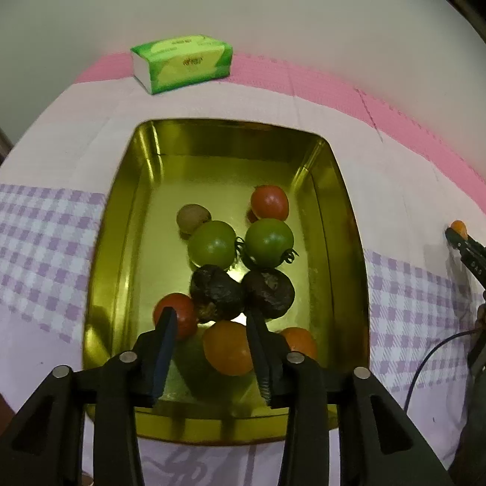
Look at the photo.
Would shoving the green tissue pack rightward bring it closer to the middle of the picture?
yes
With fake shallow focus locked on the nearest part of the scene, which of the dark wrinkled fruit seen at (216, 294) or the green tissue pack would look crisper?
the dark wrinkled fruit
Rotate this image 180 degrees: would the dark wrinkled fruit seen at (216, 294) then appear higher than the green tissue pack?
yes
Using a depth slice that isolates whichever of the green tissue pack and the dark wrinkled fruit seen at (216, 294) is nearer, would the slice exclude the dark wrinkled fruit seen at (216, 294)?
no
